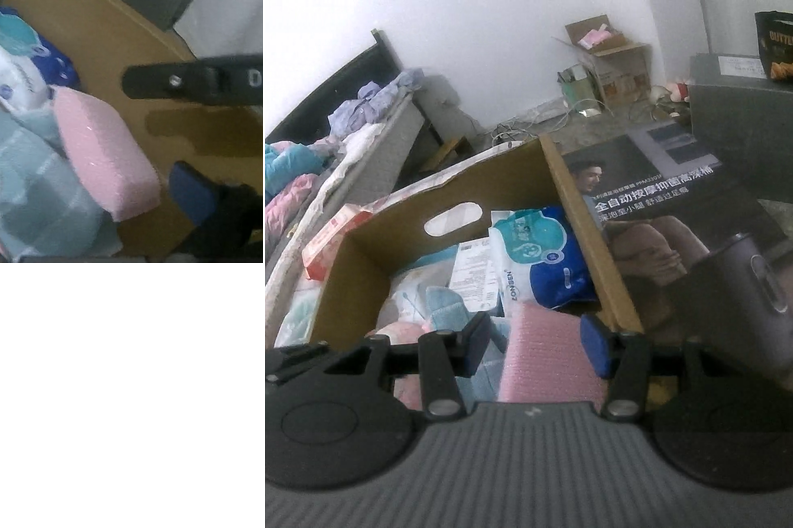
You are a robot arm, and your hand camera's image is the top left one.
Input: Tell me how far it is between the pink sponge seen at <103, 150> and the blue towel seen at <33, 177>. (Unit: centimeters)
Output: 4.7 centimeters
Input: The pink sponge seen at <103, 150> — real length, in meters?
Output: 0.105 meters
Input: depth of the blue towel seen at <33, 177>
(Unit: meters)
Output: 0.196 meters
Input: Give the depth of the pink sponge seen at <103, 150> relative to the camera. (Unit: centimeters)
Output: 20.7 centimeters
